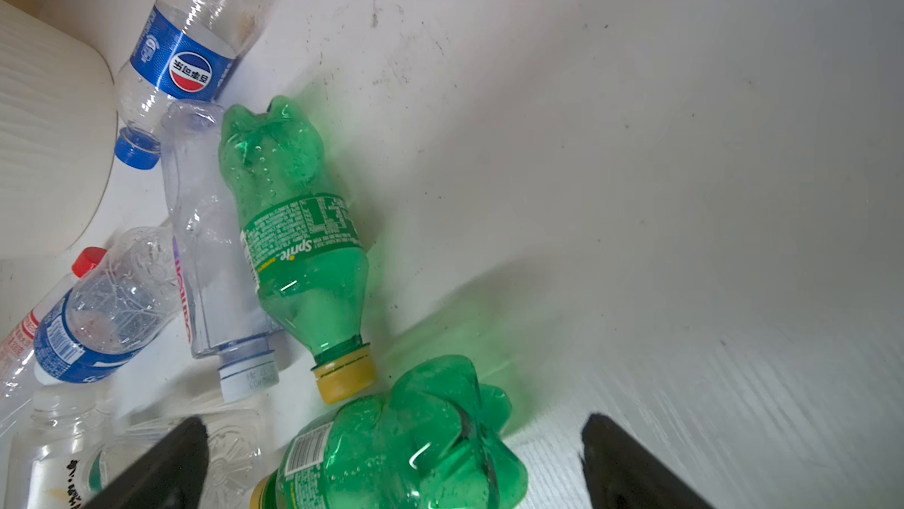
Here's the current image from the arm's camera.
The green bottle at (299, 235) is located 11.0 centimeters from the end effector's fingertips.
